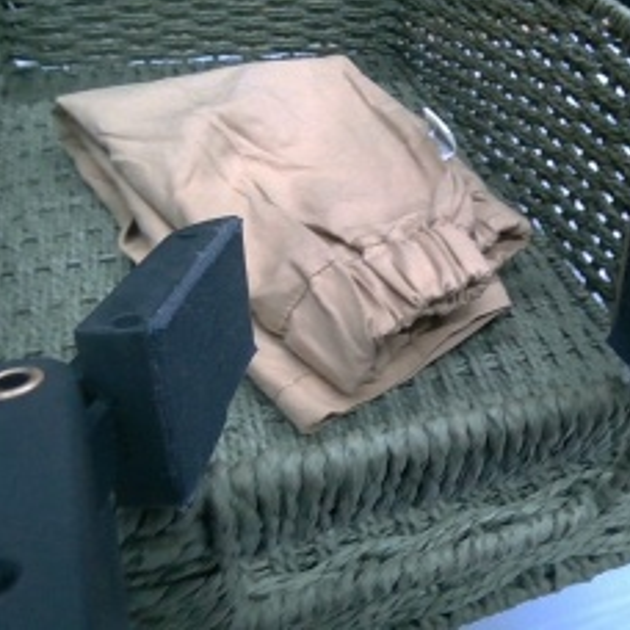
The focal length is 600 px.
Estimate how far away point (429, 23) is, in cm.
37.4
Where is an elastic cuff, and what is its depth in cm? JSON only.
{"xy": [415, 272], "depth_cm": 21.4}
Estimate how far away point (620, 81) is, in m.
0.227
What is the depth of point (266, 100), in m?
0.308
